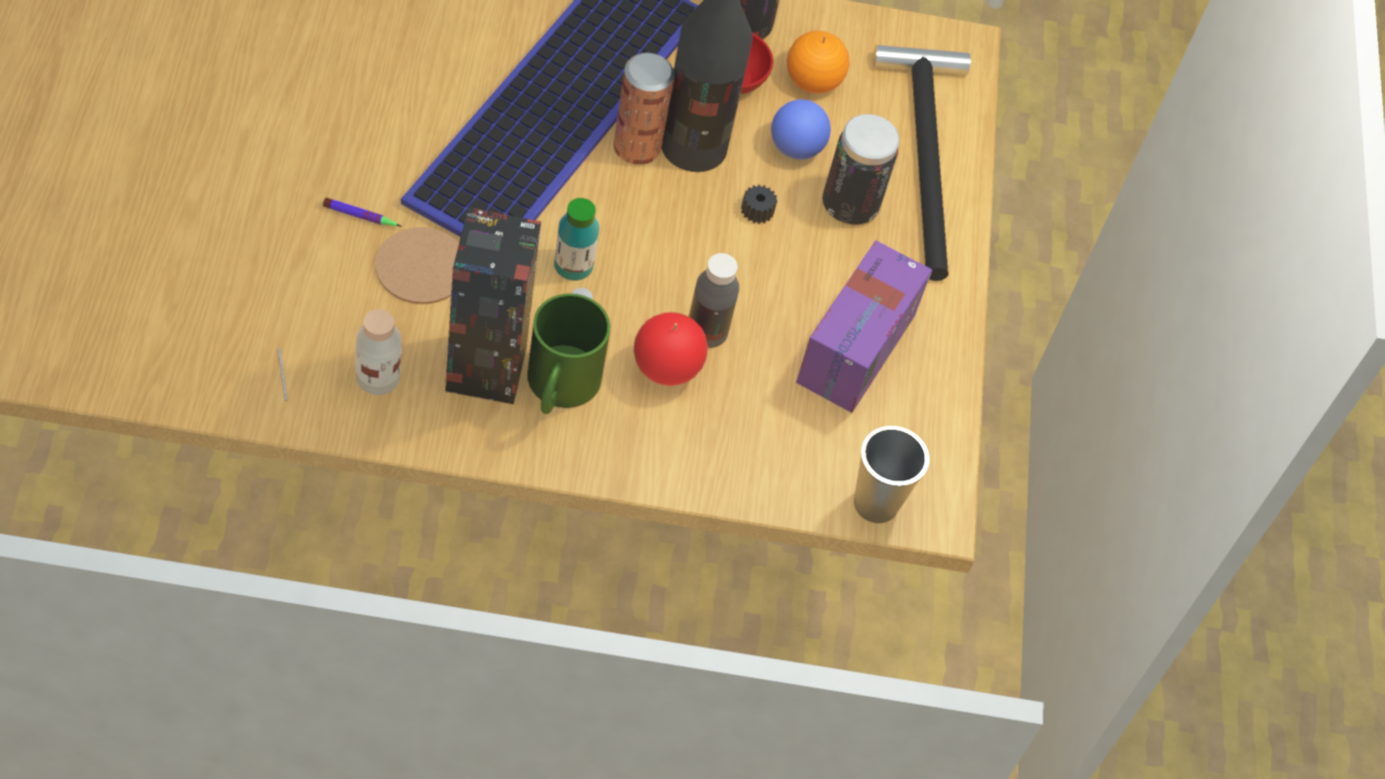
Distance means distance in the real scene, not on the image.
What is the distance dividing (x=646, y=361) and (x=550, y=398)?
0.117m

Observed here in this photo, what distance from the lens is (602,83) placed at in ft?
8.129

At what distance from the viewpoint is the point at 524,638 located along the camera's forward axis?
183.0cm

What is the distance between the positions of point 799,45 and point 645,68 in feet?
0.759

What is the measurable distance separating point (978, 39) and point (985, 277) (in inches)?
13.75

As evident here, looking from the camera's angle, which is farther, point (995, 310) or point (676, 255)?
point (995, 310)

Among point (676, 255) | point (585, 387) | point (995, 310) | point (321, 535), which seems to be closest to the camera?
point (585, 387)

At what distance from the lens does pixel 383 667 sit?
74.94 inches

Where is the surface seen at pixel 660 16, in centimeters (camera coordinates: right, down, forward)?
(-3.7, -43.1, 254.5)

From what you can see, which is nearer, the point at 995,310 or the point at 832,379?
the point at 832,379

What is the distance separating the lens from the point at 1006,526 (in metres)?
3.100

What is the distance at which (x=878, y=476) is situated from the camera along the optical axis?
7.053 ft

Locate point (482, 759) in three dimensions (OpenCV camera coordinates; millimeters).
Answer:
(-195, 343, 2043)

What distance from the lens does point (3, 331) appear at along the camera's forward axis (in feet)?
7.295

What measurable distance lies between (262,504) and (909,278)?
1083 millimetres

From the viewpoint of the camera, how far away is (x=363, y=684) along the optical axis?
193.6 cm

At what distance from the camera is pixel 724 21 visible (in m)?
2.268

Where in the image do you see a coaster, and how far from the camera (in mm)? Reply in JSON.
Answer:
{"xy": [417, 265], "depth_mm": 2327}

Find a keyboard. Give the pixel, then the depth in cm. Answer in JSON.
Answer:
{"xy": [545, 113], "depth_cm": 244.8}
